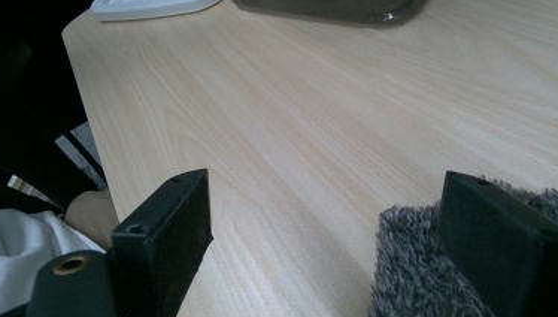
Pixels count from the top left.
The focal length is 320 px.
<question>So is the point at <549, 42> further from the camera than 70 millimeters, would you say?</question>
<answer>Yep</answer>
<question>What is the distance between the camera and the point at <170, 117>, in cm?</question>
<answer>The point at <170, 117> sits about 27.1 centimeters away.</answer>
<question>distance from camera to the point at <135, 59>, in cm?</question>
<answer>The camera is 35.0 centimeters from the point at <135, 59>.</answer>
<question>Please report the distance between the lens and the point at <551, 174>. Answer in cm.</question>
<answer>The depth is 13.9 centimeters.</answer>
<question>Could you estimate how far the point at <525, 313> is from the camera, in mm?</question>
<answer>The camera is 62 millimeters from the point at <525, 313>.</answer>
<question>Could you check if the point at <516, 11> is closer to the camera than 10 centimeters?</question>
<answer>Nope</answer>
